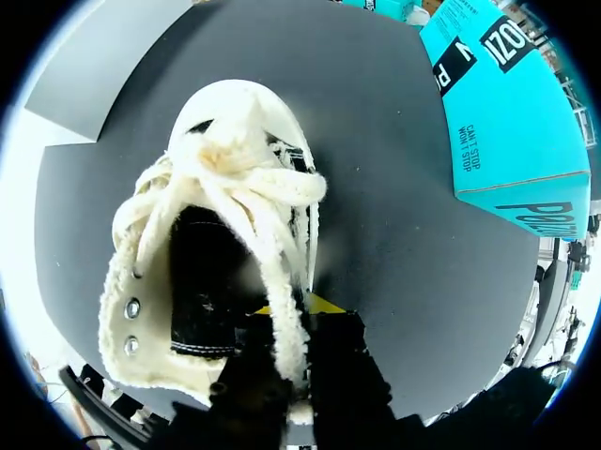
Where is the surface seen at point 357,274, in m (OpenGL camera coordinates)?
(0.043, -0.040, -0.147)

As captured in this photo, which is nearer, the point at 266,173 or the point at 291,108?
the point at 266,173

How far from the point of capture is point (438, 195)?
0.154m

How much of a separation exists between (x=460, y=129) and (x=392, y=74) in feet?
0.305

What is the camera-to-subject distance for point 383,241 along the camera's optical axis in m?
0.149

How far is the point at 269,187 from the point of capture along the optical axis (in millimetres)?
76

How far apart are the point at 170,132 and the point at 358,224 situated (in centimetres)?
18.1

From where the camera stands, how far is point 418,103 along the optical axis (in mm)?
154

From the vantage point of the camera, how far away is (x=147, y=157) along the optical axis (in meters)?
0.133

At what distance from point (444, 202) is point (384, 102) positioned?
0.366ft

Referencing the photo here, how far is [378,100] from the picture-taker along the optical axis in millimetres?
150

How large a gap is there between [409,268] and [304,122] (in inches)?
5.97

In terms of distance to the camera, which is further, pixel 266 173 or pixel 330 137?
pixel 330 137

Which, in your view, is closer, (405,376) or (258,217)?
(258,217)

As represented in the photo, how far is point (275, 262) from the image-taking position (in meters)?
0.070

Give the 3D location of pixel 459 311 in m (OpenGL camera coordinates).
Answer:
(0.183, -0.103, -0.158)

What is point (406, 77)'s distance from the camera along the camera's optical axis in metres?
0.154

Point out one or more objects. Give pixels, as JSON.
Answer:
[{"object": "shoe", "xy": [226, 235]}]
